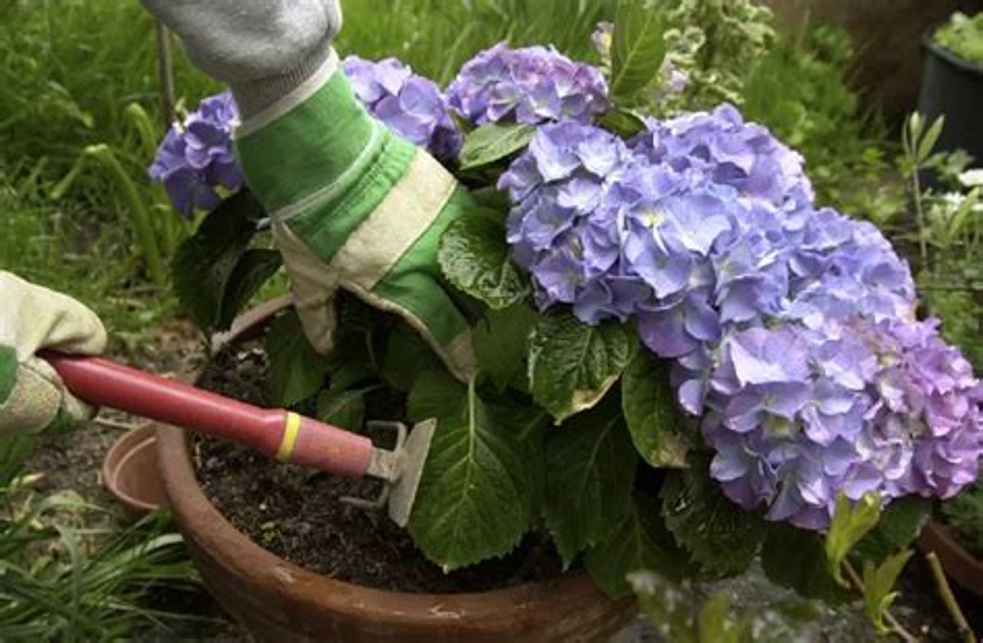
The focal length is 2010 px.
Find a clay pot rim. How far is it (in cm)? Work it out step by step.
Location: (310, 579)
Edge pixels: (160, 446), (625, 600)
Size in the image = √((625 − 160)² + (600 − 446)²) = 490 px
True size ≈ 41.5 cm
Distance from the camera = focal length × true size / size in the image = 2010 × 41.5 / 490 = 170.2 cm
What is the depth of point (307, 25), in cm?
157.4
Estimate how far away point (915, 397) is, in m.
1.663
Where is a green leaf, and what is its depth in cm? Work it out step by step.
Location: (475, 488)
Edge pixels: (453, 569), (490, 409)
Size in the image = √((490 − 453)² + (569 − 409)²) = 164 px
True size ≈ 13.7 cm
Distance from the camera = focal length × true size / size in the image = 2010 × 13.7 / 164 = 167.9 cm
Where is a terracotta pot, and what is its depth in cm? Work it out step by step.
Location: (135, 471)
Edge pixels: (129, 432), (139, 515)
Size in the image = √((139 − 129)² + (515 − 432)²) = 84 px
True size ≈ 9.6 cm
Distance from the camera = focal length × true size / size in the image = 2010 × 9.6 / 84 = 229.7 cm
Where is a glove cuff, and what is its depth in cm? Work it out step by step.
Location: (281, 84)
Edge pixels: (239, 108), (336, 54)
Size in the image = √((336 − 239)² + (108 − 54)²) = 111 px
True size ≈ 9.0 cm
Distance from the camera = focal length × true size / size in the image = 2010 × 9.0 / 111 = 163.0 cm
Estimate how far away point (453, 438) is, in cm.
169.6
